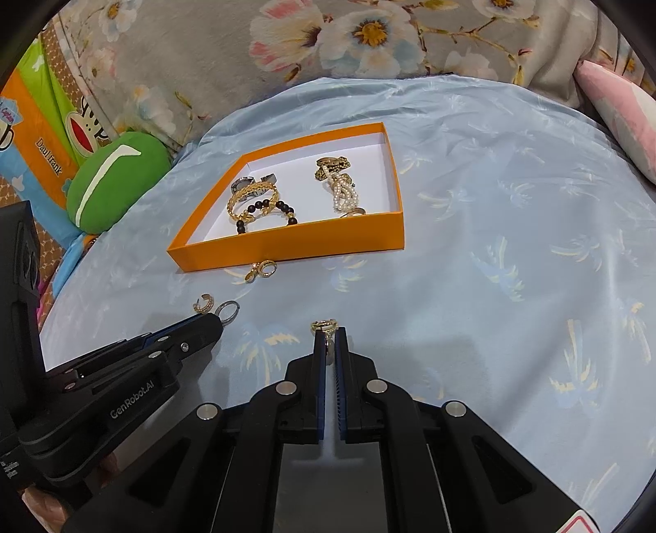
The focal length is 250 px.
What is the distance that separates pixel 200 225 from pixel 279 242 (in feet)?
0.428

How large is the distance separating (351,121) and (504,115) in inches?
10.69

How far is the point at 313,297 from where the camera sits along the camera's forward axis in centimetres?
16.4

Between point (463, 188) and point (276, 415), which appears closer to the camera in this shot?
point (276, 415)

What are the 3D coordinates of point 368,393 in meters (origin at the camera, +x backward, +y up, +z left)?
(-0.076, -0.038, -0.013)

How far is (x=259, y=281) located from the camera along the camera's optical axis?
7.37 inches

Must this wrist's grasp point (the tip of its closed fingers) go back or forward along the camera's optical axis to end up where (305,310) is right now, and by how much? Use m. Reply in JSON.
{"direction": "forward", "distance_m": 0.029}

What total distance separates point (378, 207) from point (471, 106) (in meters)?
0.303

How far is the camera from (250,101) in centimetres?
49.0

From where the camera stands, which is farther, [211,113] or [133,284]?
[211,113]

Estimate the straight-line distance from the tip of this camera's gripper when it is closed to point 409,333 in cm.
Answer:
4.2

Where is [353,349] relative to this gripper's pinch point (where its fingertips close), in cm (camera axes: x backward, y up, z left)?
(-0.4, -0.3, -1.2)

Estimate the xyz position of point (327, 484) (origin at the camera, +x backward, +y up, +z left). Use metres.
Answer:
(-0.087, -0.095, 0.001)

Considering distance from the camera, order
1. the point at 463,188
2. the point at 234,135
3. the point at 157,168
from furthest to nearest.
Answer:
the point at 157,168, the point at 234,135, the point at 463,188

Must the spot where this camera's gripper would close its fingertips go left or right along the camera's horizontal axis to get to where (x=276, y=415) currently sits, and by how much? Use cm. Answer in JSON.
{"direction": "left", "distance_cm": 1.7}

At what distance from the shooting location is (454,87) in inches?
13.63

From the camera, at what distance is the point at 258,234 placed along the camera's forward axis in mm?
176

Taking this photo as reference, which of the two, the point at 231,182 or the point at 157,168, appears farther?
the point at 157,168

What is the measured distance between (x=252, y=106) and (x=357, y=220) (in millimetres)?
469

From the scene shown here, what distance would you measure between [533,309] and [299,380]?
0.133m

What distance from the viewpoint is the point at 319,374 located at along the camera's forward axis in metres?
0.090

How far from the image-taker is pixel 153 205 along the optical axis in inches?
16.78

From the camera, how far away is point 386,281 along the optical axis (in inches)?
6.17

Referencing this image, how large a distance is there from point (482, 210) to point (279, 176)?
243 mm

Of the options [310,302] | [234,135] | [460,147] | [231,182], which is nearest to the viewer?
[310,302]

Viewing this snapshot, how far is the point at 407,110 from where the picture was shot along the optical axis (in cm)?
34.4

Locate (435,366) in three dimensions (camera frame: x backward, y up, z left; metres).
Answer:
(-0.113, -0.045, -0.053)
